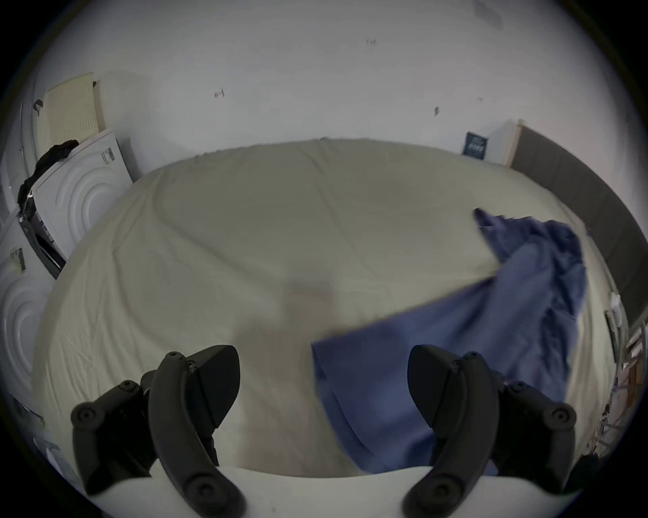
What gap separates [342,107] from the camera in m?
0.64

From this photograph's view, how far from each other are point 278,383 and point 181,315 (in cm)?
12.7

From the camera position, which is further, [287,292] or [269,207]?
[269,207]

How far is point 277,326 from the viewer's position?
16.0 cm

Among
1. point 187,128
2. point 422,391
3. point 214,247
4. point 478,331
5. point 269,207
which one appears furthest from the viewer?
point 187,128

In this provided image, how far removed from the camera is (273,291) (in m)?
0.18

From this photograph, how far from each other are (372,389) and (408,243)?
177 millimetres

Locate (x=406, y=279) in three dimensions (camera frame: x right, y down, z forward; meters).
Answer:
(0.088, 0.021, 0.193)

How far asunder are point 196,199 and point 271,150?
1.114 ft

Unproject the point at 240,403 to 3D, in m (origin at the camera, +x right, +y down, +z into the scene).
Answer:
(-0.065, 0.113, 0.113)

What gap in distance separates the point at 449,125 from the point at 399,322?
41.43 inches

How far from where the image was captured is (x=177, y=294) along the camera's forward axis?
7.01 inches

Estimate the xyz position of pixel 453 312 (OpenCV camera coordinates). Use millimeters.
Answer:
(129, 52, 158)

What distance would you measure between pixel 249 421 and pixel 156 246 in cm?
29.1

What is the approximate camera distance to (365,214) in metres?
0.27

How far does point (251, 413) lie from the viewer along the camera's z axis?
0.11 meters

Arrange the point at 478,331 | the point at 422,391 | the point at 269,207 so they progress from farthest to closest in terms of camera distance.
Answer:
the point at 269,207 → the point at 478,331 → the point at 422,391

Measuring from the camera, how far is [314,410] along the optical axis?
113mm

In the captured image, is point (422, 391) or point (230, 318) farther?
point (230, 318)

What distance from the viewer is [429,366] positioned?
2.95 inches

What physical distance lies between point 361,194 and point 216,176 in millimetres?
373

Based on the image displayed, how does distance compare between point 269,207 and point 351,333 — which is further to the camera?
point 269,207

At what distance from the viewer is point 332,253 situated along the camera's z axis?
0.719 ft
